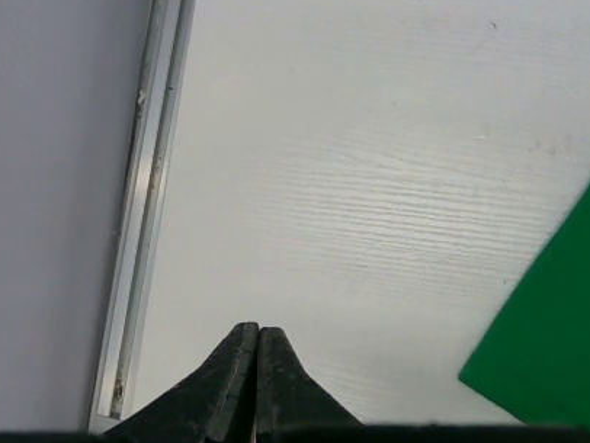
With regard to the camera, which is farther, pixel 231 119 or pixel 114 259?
pixel 114 259

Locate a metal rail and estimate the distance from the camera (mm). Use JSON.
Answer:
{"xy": [148, 159], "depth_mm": 405}

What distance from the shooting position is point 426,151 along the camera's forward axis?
35.4 cm

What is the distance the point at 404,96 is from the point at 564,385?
0.641 ft

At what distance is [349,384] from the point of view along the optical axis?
0.348 meters

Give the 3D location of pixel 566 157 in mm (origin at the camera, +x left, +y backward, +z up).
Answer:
(-157, -336, 37)

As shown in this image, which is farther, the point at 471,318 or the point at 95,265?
the point at 95,265

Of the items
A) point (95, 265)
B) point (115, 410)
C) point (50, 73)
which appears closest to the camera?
point (50, 73)

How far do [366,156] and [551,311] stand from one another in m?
0.143

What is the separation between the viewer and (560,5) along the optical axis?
0.347 m

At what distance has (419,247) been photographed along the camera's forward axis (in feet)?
1.143

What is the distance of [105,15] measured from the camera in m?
0.400

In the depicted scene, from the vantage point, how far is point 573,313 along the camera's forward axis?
0.324 m

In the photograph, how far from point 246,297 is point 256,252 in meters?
0.030

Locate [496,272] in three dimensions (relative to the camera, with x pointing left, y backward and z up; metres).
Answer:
(-0.119, -0.337, -0.030)

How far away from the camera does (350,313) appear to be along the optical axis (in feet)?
1.157

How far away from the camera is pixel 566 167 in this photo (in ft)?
1.101

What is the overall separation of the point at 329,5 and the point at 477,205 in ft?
0.522
